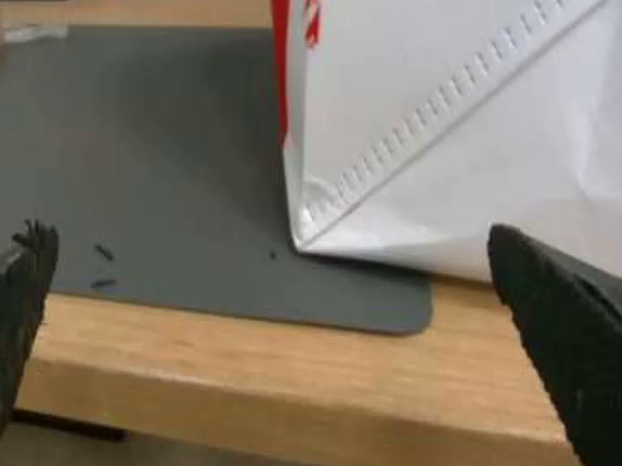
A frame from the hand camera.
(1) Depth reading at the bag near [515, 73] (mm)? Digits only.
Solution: 203
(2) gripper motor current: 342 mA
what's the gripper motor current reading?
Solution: 342 mA
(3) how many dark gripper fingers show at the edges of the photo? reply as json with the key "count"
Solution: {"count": 2}
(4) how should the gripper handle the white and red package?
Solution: grip gently, don't crush it
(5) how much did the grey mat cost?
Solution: i can't tell the mat's price from a photo.
